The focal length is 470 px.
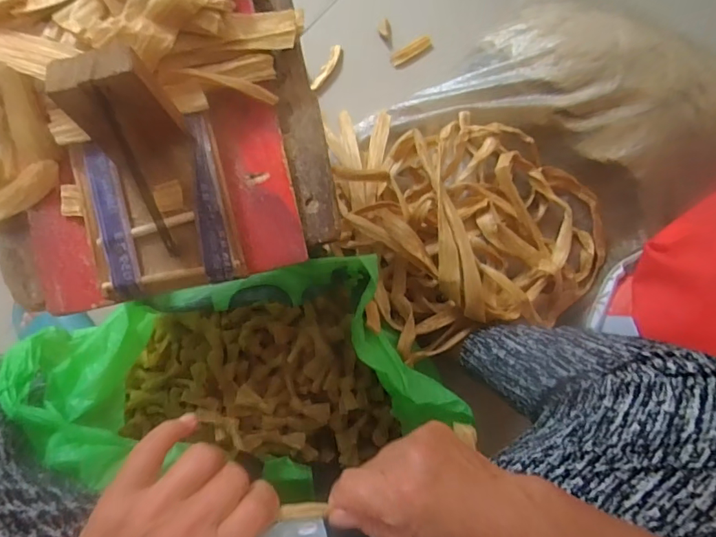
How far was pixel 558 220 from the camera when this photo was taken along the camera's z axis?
67.2cm

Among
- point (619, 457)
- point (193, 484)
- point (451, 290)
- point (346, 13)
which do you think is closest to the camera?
point (193, 484)

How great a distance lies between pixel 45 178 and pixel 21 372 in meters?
0.216

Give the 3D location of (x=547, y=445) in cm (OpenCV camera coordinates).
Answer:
(17.4, 16.2, 43.4)

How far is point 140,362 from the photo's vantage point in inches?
22.77

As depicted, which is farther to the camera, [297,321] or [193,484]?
[297,321]

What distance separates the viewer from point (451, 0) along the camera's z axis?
2.680ft

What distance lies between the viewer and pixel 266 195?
318 millimetres

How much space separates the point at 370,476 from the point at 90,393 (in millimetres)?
306

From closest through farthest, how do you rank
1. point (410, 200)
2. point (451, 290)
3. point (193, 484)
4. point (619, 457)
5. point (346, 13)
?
point (193, 484)
point (619, 457)
point (451, 290)
point (410, 200)
point (346, 13)

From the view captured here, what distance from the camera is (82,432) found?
41.3 centimetres

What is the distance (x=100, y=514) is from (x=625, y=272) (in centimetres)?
68.6

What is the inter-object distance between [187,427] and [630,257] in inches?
24.71

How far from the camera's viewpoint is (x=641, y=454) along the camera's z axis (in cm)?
37.7

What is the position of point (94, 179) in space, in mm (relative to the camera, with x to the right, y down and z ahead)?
(-161, -54, 289)

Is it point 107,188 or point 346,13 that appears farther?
point 346,13

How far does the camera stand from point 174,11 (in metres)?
0.281

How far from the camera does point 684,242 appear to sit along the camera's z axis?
1.904ft

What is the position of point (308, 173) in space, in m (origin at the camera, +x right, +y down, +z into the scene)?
(-0.035, -0.068, 0.338)

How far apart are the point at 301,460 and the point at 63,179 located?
0.427m

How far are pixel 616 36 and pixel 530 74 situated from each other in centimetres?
11.6

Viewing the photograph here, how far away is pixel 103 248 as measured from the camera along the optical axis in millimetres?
287

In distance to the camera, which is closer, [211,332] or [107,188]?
[107,188]
